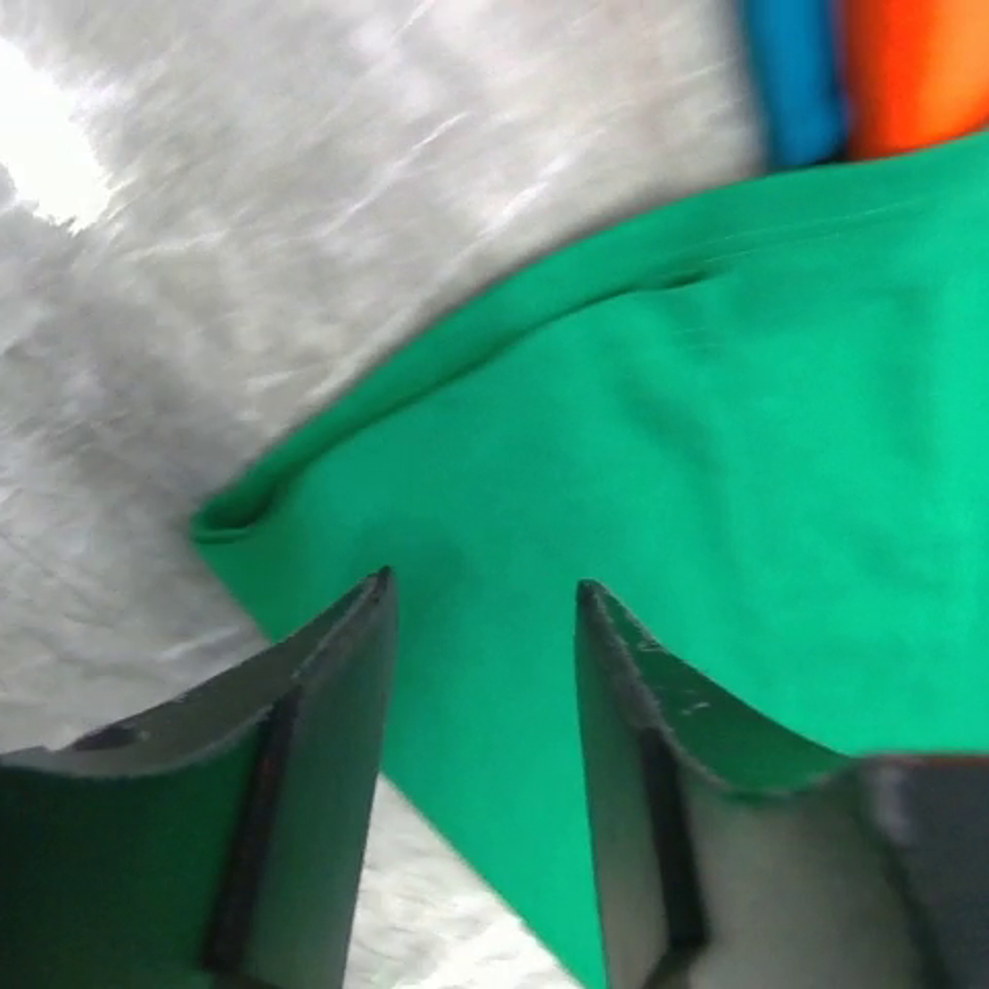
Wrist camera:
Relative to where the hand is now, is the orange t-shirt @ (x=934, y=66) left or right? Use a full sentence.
With respect to the fingers, the orange t-shirt is located on the right.
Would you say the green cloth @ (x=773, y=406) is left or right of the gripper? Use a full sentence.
Aligning the TCP with the green cloth requires a shift to the right.
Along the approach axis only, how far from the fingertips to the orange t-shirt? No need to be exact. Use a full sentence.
Looking down the gripper's axis, the fingertips are behind the orange t-shirt by 11 cm.
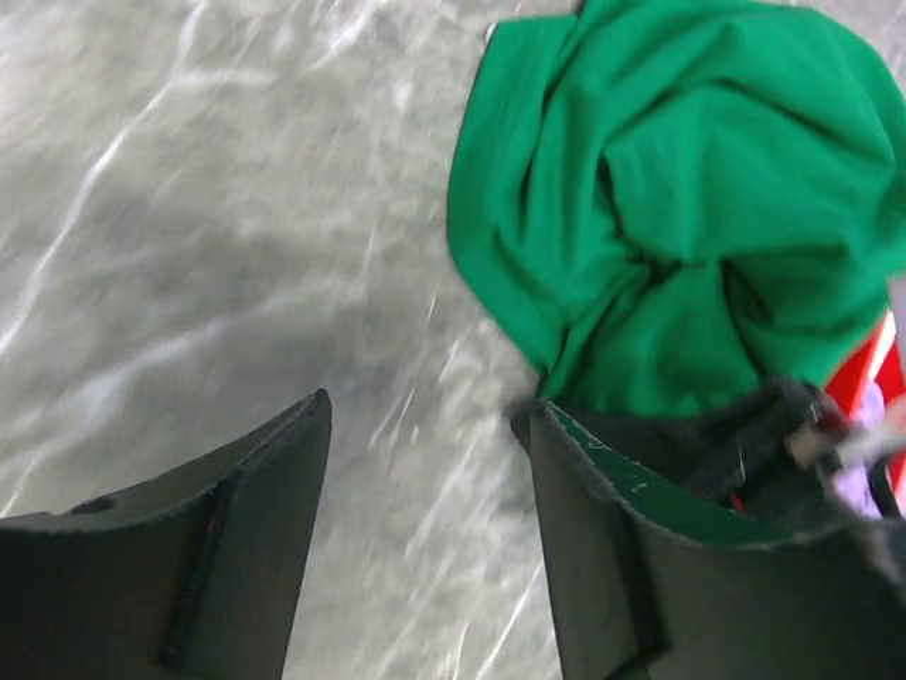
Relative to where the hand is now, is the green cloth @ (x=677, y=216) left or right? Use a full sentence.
With respect to the fingers, the green cloth is located on the right.
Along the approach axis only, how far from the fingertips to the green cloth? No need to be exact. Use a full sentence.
Looking down the gripper's axis, the fingertips are behind the green cloth by 11 cm.
